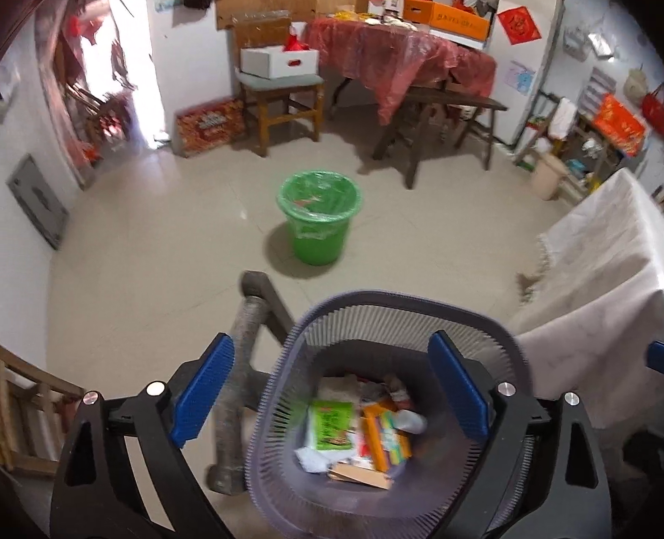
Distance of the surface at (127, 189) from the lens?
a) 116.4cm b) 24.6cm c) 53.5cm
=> a) 116.4cm
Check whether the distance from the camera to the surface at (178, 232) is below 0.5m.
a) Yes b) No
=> b) No
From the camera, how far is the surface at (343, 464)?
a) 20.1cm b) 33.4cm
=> b) 33.4cm
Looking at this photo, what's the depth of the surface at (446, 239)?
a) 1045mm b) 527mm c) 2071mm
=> a) 1045mm
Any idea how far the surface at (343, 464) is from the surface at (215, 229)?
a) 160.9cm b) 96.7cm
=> b) 96.7cm
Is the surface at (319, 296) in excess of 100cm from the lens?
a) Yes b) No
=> b) No
